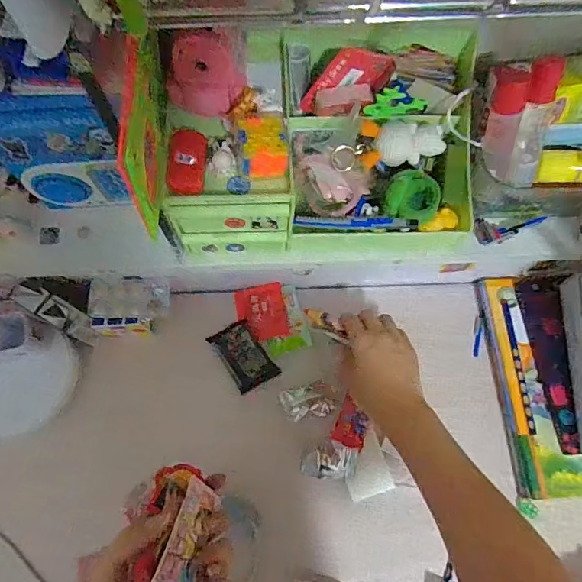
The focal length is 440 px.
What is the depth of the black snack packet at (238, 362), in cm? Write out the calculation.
Edges: (225, 327), (262, 384)
Physical size: about 8.2 cm
Size in pixels = sqrt((262 - 225)^2 + (384 - 327)^2) = 68 px
Distance from the camera = focal length * physical size / size in pixels = 440 * 8.2 / 68 = 53.1 cm
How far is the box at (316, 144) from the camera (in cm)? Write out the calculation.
Edges: (167, 146), (470, 146)
Physical size: about 29.0 cm
Size in pixels = 470 - 167 = 303 px
Distance from the camera = focal length * physical size / size in pixels = 440 * 29.0 / 303 = 42.1 cm
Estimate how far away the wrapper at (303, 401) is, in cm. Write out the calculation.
Edges: (283, 409), (335, 396)
Physical size: about 6.4 cm
Size in pixels = sqrt((335 - 283)^2 + (409 - 396)^2) = 54 px
Distance from the camera = focal length * physical size / size in pixels = 440 * 6.4 / 54 = 52.1 cm
